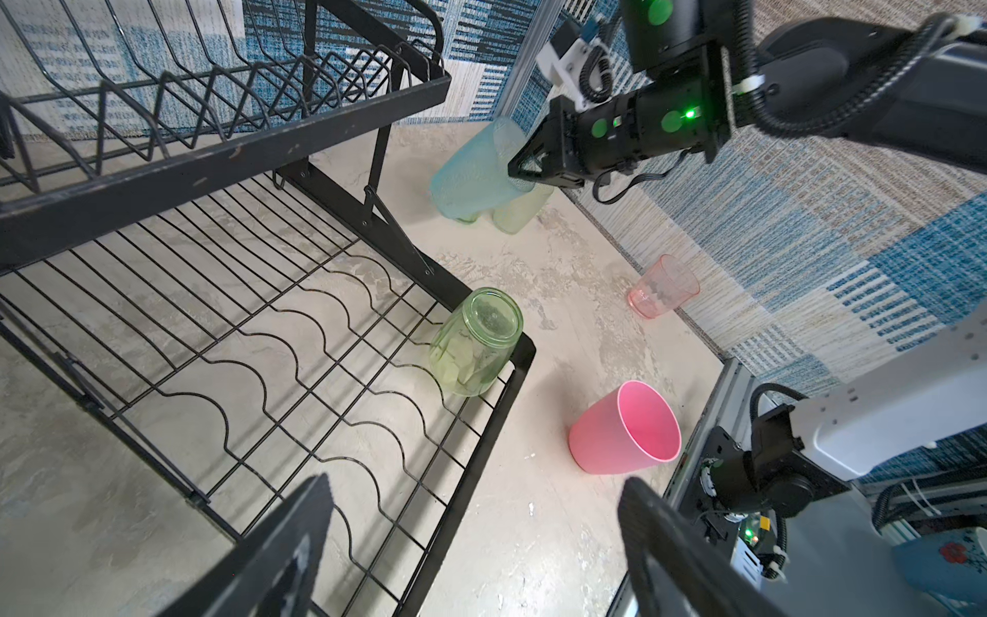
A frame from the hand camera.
Operator: For the next grasp on the solid pink cup near (625, 435), shift left or shift right?
Robot: right
Operator: At what distance from the camera does the solid pink cup near (625, 435) appear (cm)?
Robot: 33.9 centimeters
Operator: Looking at this frame, should the TCP go left to align with the rack near (231, 305)?
Robot: yes
Operator: The rack near (231, 305) — depth (cm)?
Robot: 33.9 centimeters
